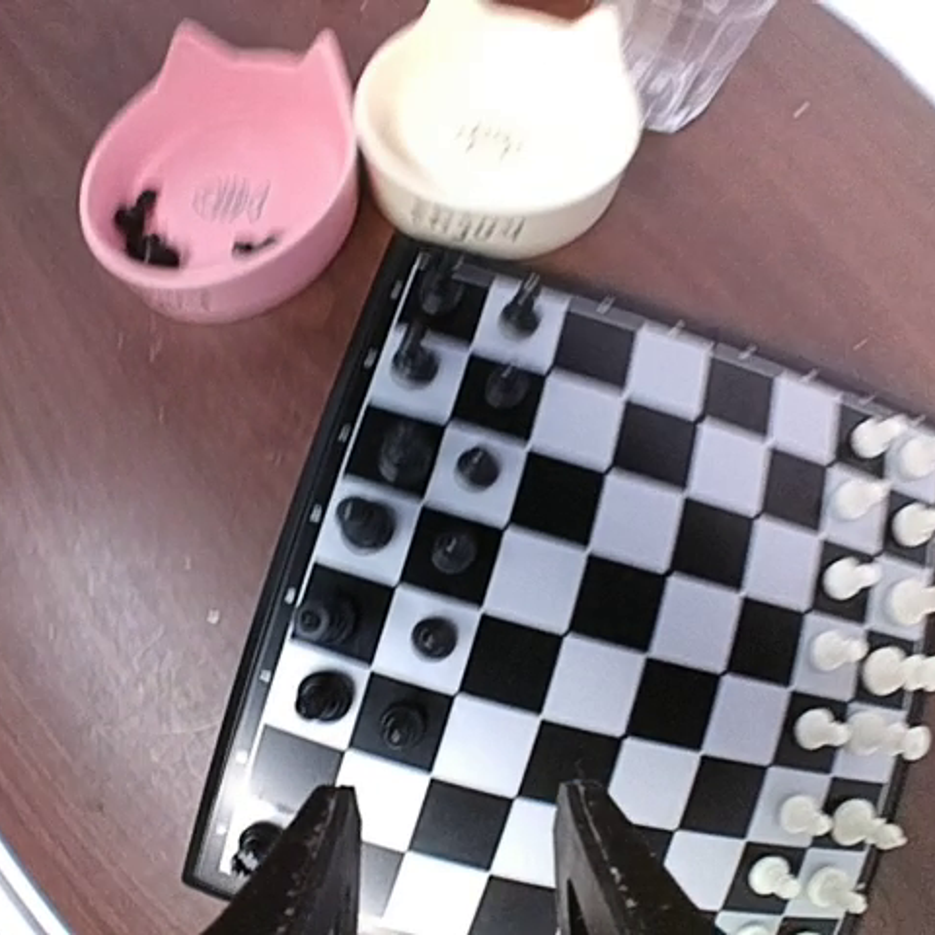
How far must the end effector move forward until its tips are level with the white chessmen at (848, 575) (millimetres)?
130 mm or so.
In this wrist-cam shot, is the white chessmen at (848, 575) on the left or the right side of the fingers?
Right, judging by the image.
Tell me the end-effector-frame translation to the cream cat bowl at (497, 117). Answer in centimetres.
Measured from the fingertips in the tool frame, the cream cat bowl at (497, 117) lies 2.2 cm right, 12.4 cm up and 27.3 cm forward.
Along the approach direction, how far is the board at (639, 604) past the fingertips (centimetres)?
Estimated 13.1 cm.
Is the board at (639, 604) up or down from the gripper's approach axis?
For pointing at the board at (639, 604), the required vertical shift in the gripper's own frame is down.
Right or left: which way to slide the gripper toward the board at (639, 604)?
From what I can see, right.
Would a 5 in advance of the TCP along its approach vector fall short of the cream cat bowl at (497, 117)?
yep
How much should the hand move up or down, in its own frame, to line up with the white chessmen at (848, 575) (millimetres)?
The TCP, moving up or down in gripper coordinates to center on the white chessmen at (848, 575), needs to go 46 mm down.
